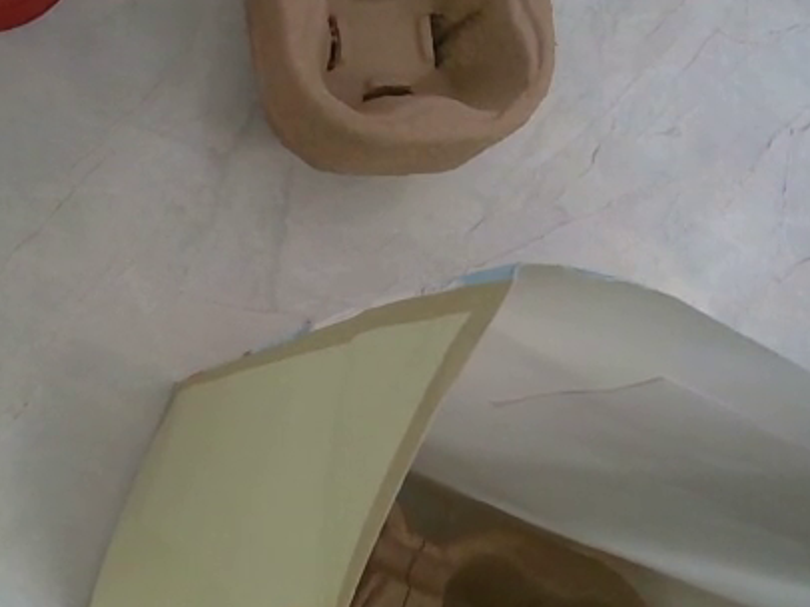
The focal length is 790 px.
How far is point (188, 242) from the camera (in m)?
0.336
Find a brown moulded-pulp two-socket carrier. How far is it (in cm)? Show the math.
Position in the image: (400, 10)
Opposite edges: (250, 24), (551, 24)
Apparent size = 551 - 250 = 301 px
Real size ≈ 11.1 cm
Distance from the camera = focal length · real size / apparent size = 790 · 11.1 / 301 = 29.1 cm
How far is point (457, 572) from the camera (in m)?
0.306
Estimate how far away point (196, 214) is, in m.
0.338
